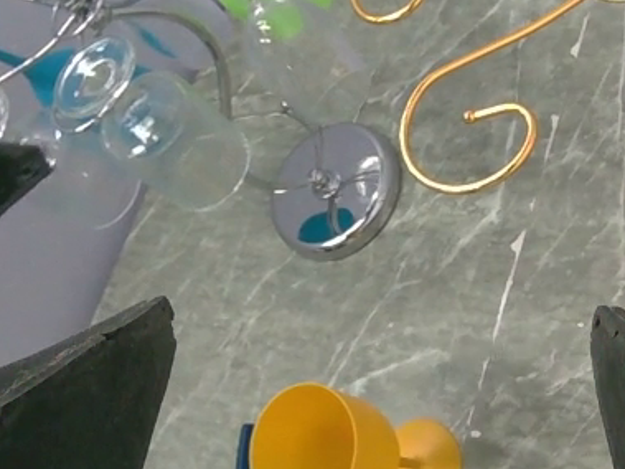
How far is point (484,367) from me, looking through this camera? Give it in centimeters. 58.4 centimeters
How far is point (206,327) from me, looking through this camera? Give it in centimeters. 78.3 centimeters
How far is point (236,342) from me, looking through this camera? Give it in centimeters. 75.1 centimeters
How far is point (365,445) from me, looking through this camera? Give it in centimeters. 45.0 centimeters
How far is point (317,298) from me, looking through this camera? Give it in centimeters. 71.1 centimeters
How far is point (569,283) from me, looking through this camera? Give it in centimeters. 56.5 centimeters
